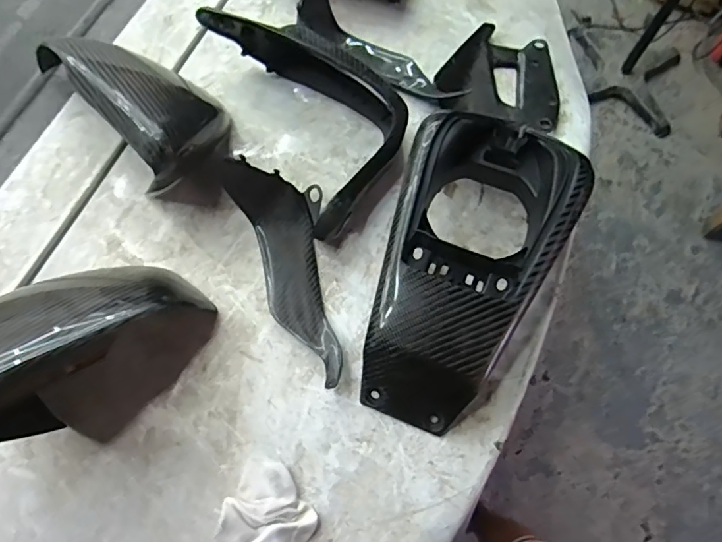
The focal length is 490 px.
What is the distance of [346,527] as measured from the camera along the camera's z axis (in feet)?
1.432

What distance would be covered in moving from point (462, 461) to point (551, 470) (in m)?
1.108

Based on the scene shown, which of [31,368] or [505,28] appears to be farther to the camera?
[505,28]

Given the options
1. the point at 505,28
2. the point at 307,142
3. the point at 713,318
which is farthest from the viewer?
the point at 713,318

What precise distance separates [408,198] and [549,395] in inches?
47.99

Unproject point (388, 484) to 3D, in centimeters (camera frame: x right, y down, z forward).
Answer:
(2.6, 20.2, 44.7)

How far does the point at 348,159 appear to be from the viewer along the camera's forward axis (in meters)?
0.584

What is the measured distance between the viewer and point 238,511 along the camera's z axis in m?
0.413

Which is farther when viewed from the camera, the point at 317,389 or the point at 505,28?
the point at 505,28

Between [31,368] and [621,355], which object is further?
[621,355]

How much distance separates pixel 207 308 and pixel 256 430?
0.129m

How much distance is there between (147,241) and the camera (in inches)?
20.14

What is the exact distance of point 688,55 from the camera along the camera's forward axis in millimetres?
2113

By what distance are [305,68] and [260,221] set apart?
21.2 cm

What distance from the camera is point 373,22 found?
68.8cm

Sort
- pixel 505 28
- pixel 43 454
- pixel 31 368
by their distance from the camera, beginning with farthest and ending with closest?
pixel 505 28 → pixel 43 454 → pixel 31 368

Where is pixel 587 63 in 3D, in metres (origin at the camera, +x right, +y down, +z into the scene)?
(0.924, -0.832, 2.122)

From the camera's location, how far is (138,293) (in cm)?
41.8

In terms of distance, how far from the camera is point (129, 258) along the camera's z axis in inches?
19.76

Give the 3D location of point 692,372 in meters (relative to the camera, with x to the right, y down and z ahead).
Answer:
(1.017, 0.318, 1.507)

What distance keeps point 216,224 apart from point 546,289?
353 millimetres

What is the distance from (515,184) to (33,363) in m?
0.452

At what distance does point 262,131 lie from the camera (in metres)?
0.579
